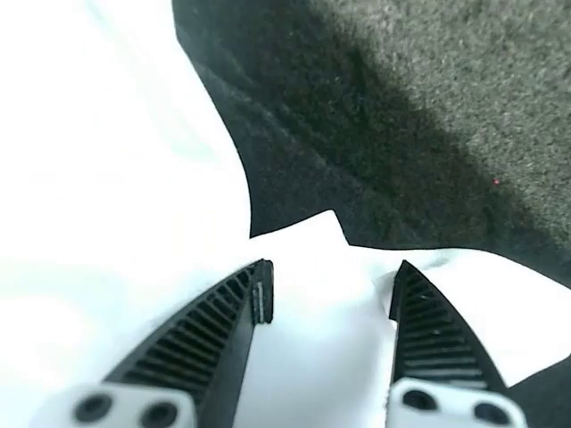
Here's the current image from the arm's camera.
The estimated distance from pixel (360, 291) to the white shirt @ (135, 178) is 87 mm.
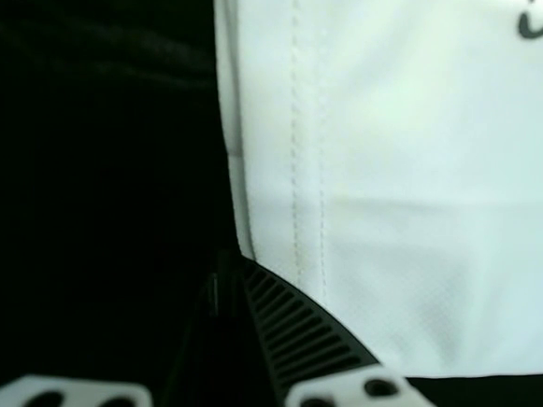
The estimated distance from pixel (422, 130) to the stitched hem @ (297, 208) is 44 mm.
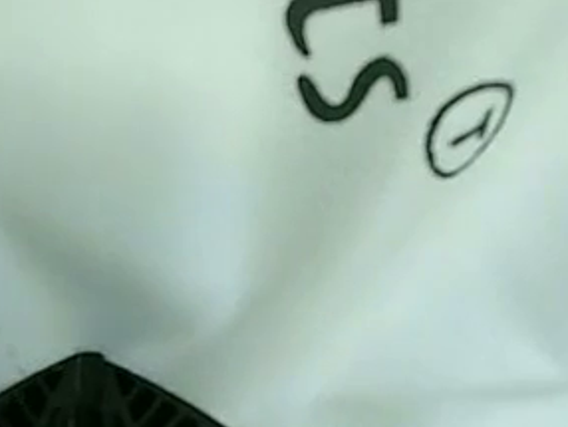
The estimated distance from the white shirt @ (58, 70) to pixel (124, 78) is 10 mm.
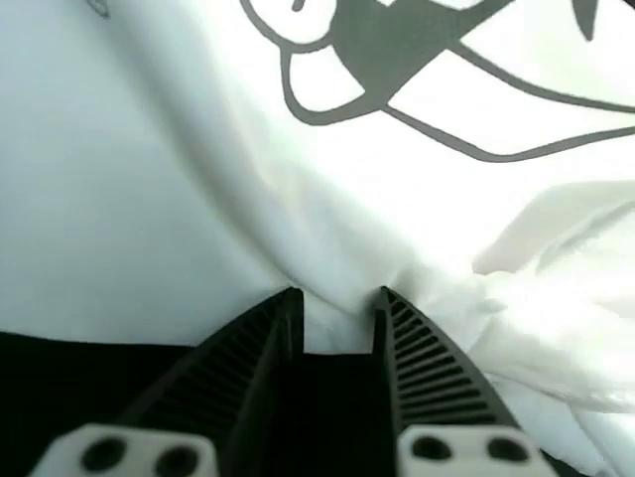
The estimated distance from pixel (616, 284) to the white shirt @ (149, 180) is 141 mm.
